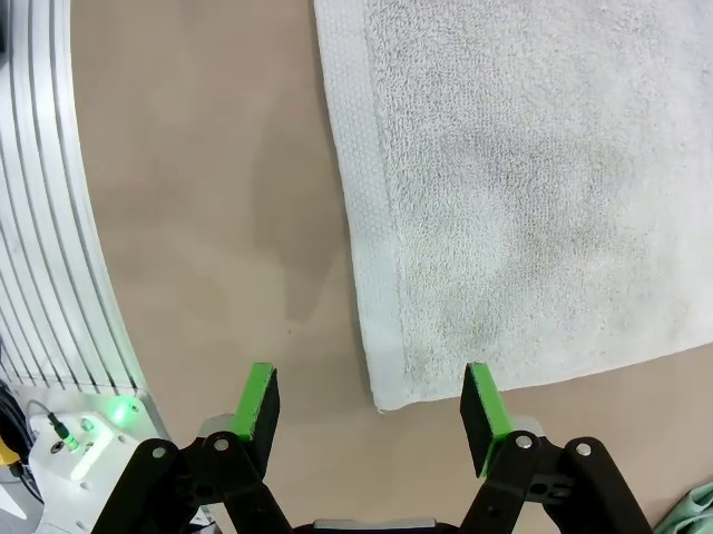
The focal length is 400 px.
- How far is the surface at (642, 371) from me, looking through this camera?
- 17.8 centimeters
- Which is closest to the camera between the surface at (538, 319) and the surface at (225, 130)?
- the surface at (225, 130)
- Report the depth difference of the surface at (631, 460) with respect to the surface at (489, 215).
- 6.3 centimeters
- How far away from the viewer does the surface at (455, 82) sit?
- 12.8 centimeters
